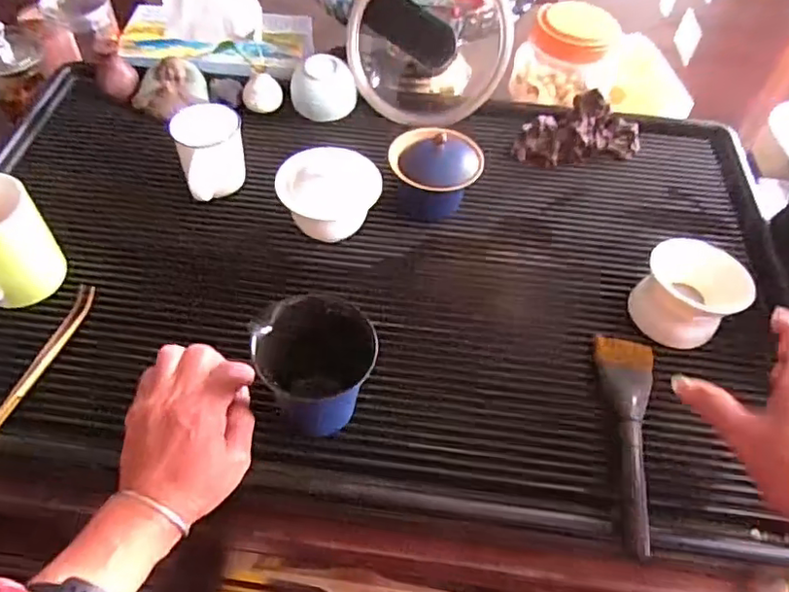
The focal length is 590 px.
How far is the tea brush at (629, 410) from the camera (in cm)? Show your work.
Opposite edges: (630, 340), (630, 556)
True span parallel to the image plane ≈ 16.1 cm
Apparent span = 556 - 340 = 216 px
Depth = focal length * true span / apparent span = 590 * 16.1 / 216 = 44.0 cm
